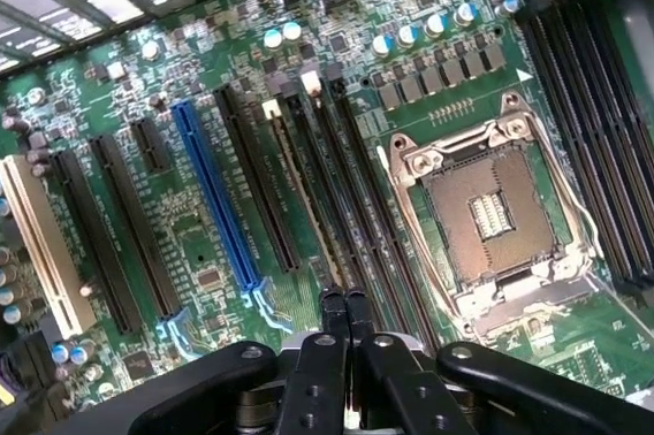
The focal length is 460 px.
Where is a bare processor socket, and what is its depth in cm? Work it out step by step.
Pixel: (492, 214)
Endpoints: (464, 129), (530, 304)
Size in the image = √((530 − 464)² + (304 − 129)²) = 187 px
Actual size ≈ 8.4 cm
Distance from the camera = focal length × actual size / size in the image = 460 × 8.4 / 187 = 20.7 cm
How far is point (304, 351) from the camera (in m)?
0.10
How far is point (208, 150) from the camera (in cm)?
20.7
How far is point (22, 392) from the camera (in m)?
0.17
